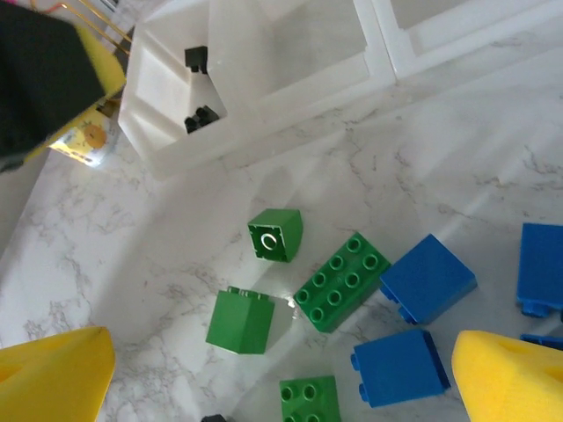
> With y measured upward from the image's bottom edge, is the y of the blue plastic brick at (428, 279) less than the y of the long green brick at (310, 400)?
no
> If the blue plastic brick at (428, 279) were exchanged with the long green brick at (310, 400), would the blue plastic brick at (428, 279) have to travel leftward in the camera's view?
yes
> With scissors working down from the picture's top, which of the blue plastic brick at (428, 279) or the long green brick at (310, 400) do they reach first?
the blue plastic brick
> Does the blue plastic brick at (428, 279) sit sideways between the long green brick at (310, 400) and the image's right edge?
yes
